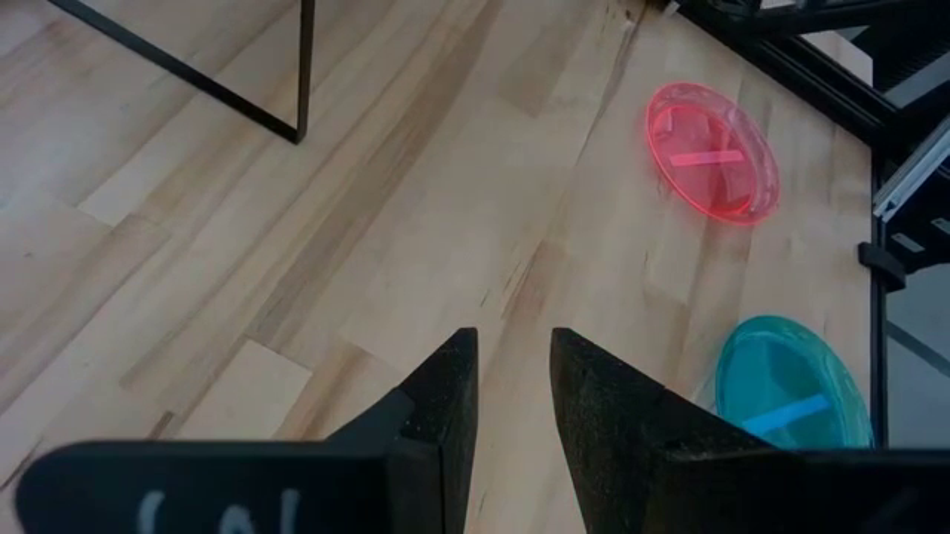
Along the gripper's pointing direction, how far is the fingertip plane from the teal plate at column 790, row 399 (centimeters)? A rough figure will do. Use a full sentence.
The forward distance from the fingertips along the approach axis to the teal plate at column 790, row 399 is 24 cm.
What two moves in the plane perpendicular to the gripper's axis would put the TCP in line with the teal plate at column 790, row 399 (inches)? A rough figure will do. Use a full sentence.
Aligning the claw with the teal plate at column 790, row 399 in the gripper's own frame takes 10 in to the right and 7 in down.
